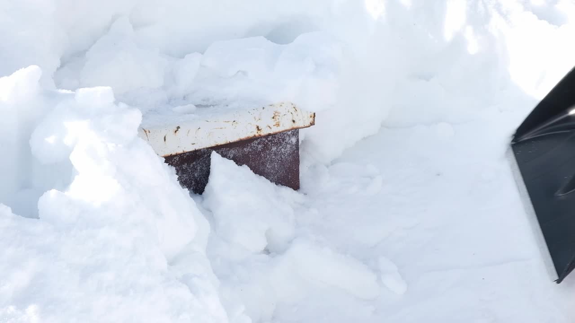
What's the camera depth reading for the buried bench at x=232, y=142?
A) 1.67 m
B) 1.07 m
A
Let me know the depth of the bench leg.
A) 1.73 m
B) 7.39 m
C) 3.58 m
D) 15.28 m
A
